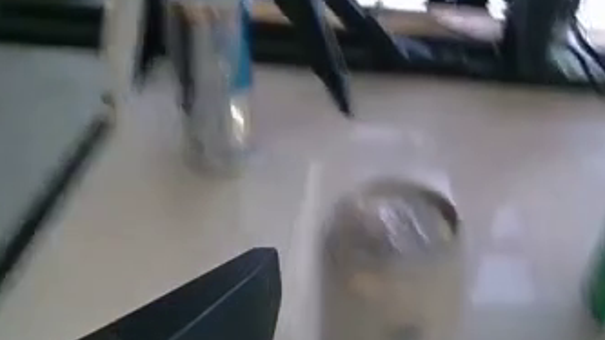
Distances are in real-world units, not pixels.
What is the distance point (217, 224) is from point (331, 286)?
0.191 metres

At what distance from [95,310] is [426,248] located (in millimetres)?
225

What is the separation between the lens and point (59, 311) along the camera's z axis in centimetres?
37.1

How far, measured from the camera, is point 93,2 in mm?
657

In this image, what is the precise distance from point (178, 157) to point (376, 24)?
0.223m

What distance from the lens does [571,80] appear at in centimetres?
56.7

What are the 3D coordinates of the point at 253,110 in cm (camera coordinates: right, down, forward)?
(-4.0, -5.3, 54.5)

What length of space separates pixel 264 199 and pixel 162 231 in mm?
73

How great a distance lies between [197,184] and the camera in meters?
0.461

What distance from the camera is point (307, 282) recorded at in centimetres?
38.1

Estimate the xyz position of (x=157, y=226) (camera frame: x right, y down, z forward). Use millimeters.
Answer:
(-95, 38, 426)

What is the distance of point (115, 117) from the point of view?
1.737 feet

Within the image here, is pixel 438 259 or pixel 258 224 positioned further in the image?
pixel 258 224

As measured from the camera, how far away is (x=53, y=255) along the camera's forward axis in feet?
1.336

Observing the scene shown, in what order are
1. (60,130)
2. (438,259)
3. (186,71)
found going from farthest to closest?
(60,130), (186,71), (438,259)

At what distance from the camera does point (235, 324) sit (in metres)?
0.090

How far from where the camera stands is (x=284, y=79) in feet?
1.923

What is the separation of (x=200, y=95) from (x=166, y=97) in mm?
143

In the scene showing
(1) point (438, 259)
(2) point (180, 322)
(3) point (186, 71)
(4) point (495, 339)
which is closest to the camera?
(2) point (180, 322)

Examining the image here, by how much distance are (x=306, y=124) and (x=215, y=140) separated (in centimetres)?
10.3

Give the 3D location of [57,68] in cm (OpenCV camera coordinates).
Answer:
(-22.0, -9.4, 59.6)

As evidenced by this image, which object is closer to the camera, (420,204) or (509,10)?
(420,204)
